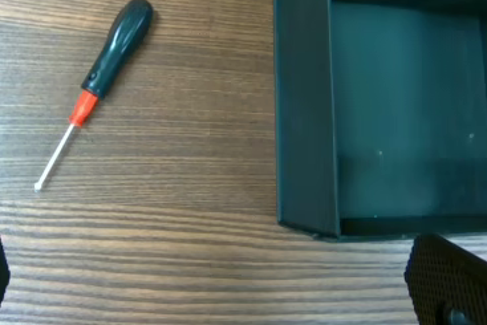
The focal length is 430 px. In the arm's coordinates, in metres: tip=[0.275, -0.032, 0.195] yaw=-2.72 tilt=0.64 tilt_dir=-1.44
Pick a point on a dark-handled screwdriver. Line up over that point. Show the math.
Dark-handled screwdriver: pixel (132, 24)
Spot straight below the gripper: (144, 195)
Offset right in the image ~ -0.014 m
Offset up in the image ~ 0.115 m
Image right, in the arm's axes = (cos(yaw), sin(yaw)) = (cos(-2.72), sin(-2.72)) = (-0.912, -0.409)
Image up, in the arm's axes = (-sin(yaw), cos(yaw)) = (0.409, -0.912)
Move = offset right * image right + offset up * image up = -0.014 * (-0.912, -0.409) + 0.115 * (0.409, -0.912) = (0.060, -0.099) m
Target = tip + move = (0.275, -0.032) + (0.060, -0.099) = (0.335, -0.131) m
Length of the move = sqrt(0.060**2 + (-0.099)**2) = 0.116 m
Lined up before the move (within 0.02 m)? 0.116 >= 0.02, so no
